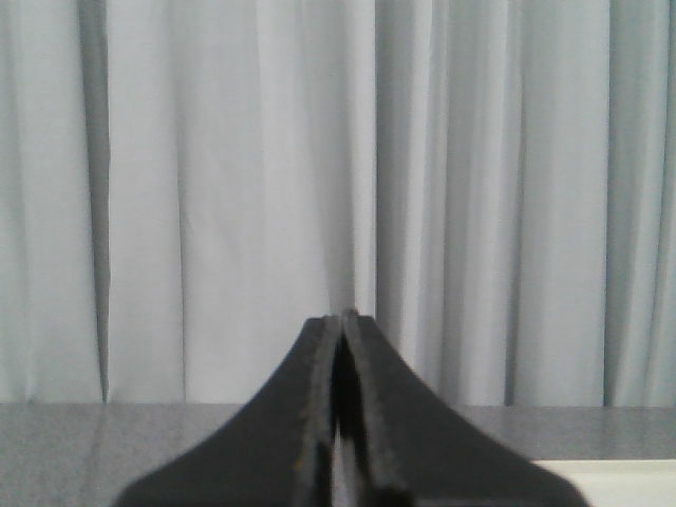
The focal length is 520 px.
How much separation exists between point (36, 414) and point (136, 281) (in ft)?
0.564

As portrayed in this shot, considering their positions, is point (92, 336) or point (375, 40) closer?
point (92, 336)

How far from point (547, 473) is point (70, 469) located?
489 millimetres

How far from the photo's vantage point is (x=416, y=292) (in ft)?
2.194

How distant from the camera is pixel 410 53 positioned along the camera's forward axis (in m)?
0.686

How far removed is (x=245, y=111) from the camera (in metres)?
0.652

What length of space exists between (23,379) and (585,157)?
74.6 cm

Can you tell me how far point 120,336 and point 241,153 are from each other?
25.9 centimetres

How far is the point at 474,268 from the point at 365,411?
2.069ft

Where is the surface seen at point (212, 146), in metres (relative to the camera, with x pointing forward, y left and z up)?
(0.655, 0.159, 0.106)

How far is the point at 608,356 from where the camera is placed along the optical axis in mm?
712

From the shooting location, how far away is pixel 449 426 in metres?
0.073

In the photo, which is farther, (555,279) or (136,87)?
(555,279)

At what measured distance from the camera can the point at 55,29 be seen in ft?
1.951

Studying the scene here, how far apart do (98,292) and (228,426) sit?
1.994 ft

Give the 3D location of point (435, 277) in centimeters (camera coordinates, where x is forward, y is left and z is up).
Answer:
(69.6, -13.0, -6.3)

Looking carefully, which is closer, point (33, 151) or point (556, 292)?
point (33, 151)

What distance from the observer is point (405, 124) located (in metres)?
0.687

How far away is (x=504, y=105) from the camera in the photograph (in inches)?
26.33

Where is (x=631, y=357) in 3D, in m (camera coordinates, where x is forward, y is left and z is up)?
(0.696, -0.389, -0.170)

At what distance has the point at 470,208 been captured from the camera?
692mm
